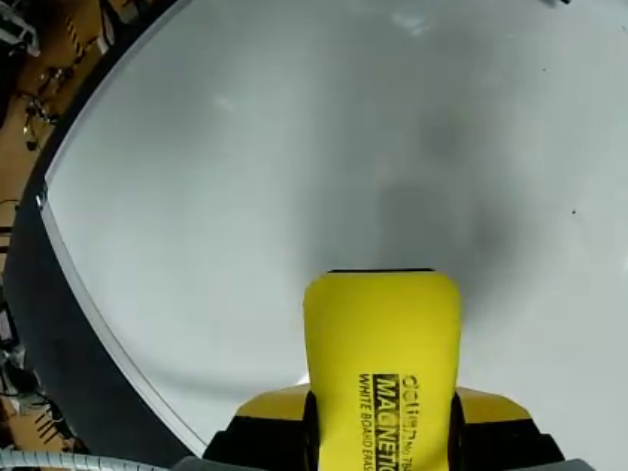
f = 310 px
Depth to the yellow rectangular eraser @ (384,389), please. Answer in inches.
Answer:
3.5in.
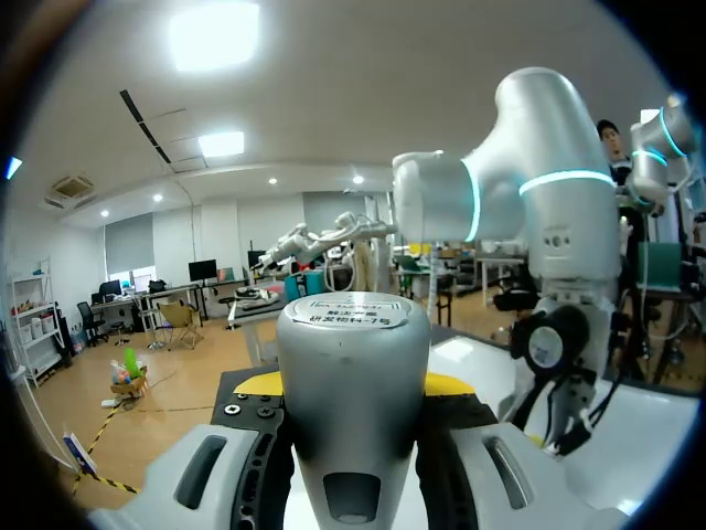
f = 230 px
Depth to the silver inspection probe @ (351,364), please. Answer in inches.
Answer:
2.4in.
